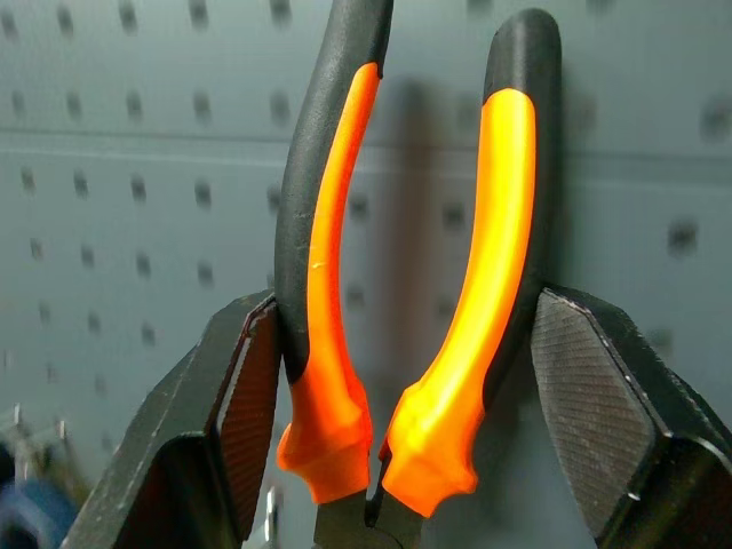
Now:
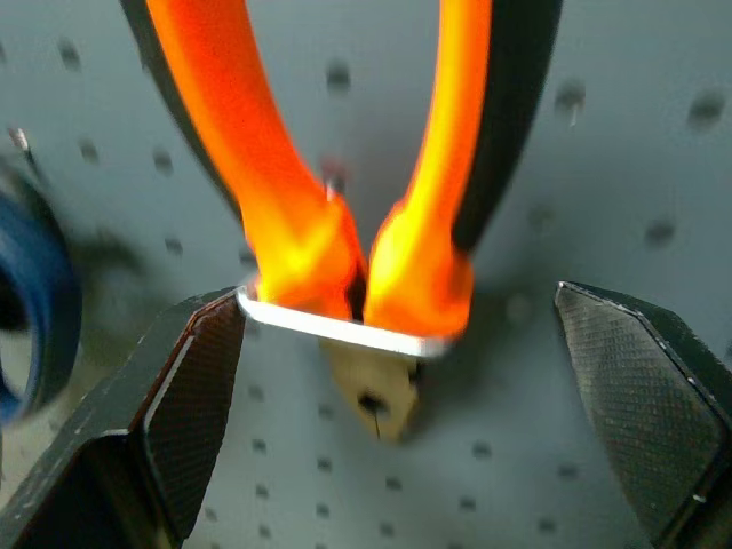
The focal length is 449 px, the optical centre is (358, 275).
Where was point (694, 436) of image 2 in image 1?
on the gripper
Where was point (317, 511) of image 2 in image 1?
out of view
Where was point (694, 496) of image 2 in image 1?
on the gripper
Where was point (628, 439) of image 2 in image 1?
on the gripper
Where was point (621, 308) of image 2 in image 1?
on the gripper
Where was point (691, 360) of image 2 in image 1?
on the gripper
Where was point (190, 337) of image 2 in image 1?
on the gripper
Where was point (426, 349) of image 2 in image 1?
moved
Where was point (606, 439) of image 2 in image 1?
on the gripper
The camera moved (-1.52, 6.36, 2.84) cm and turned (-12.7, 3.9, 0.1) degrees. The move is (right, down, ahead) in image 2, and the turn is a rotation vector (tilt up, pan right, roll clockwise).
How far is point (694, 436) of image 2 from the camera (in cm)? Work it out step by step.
Match in image 1: it moves with the camera, so can't triangulate
Depth ≈ 6.1 cm
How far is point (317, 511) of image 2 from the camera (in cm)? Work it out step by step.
Match in image 1: out of view, so can't triangulate
Depth ≈ 17.9 cm
